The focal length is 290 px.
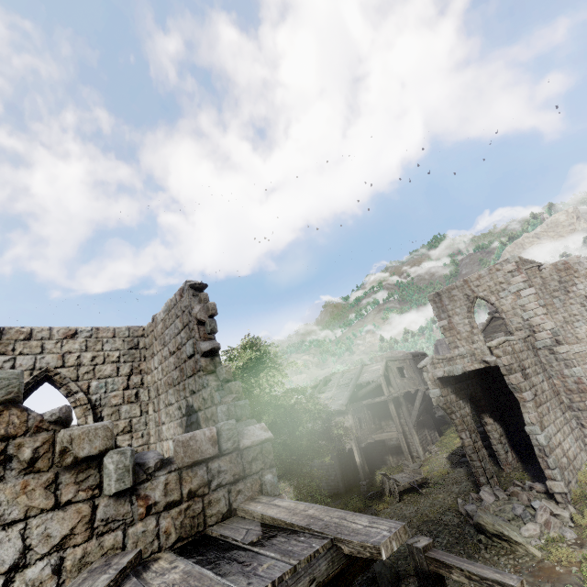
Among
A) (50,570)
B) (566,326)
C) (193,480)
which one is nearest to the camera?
(50,570)

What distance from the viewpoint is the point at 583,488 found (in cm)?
1226

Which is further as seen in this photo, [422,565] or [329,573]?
[422,565]

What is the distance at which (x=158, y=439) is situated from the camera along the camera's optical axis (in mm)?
8492

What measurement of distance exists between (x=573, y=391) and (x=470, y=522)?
357 inches

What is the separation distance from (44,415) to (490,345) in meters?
16.4

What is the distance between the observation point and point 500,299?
59.3ft

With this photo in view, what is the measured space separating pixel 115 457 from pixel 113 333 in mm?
6732

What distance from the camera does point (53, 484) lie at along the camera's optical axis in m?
3.33

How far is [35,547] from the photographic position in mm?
3062

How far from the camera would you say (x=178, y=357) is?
25.3ft

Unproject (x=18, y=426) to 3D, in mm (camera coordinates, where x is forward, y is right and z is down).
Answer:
(3352, -3137, 1513)

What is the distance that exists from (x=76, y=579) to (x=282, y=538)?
6.83 ft

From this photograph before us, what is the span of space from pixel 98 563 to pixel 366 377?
80.8 ft

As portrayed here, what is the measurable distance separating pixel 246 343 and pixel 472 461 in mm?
12833

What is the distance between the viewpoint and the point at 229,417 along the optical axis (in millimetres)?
5625

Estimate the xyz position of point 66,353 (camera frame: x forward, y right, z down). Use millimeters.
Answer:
(8422, -6514, 1724)

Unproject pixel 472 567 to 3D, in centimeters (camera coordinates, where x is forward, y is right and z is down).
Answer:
(379, 231, 353)

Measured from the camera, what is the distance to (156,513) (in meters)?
3.79

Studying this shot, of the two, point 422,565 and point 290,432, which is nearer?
point 422,565

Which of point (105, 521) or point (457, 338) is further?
point (457, 338)

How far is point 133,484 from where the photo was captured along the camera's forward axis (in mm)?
3719

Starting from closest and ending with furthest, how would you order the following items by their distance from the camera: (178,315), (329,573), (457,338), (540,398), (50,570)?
(329,573)
(50,570)
(178,315)
(540,398)
(457,338)
